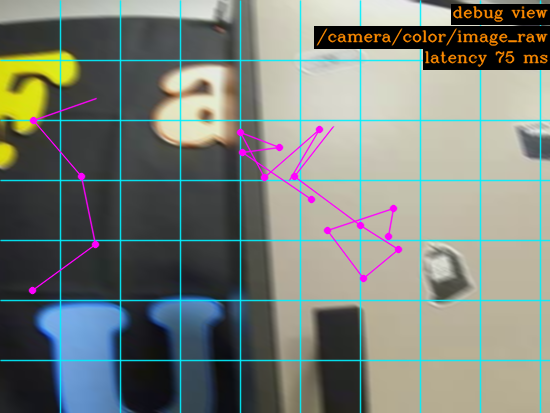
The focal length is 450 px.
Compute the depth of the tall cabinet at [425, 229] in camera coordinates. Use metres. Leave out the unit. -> 0.319
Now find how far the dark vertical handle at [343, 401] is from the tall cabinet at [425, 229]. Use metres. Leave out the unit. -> 0.158
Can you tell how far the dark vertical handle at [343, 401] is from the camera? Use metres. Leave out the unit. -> 0.241
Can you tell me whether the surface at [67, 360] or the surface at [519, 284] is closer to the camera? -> surface at [519, 284]
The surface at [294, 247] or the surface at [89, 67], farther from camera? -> surface at [89, 67]
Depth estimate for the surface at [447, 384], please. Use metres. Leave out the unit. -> 0.280
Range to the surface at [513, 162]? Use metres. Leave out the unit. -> 0.349
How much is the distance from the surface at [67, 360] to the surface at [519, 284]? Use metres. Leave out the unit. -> 0.687
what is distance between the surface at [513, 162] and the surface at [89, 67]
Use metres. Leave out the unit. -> 0.895
